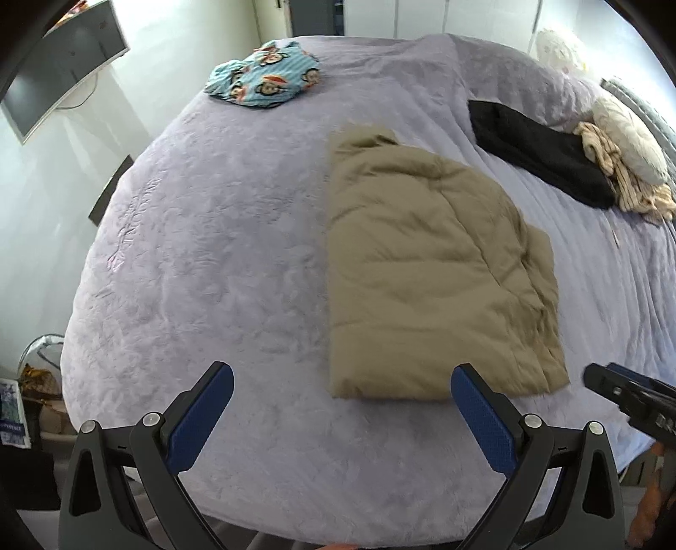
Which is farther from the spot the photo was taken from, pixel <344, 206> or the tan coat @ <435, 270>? Pixel <344, 206> is farther.
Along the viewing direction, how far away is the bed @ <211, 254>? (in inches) 14.6in, roughly.
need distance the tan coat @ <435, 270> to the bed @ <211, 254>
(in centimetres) About 32.3cm, straight-line.
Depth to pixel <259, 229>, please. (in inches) Its depth is about 15.2in.
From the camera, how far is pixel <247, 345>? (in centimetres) The depth is 32.3cm.
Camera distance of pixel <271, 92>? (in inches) The depth is 20.1in.
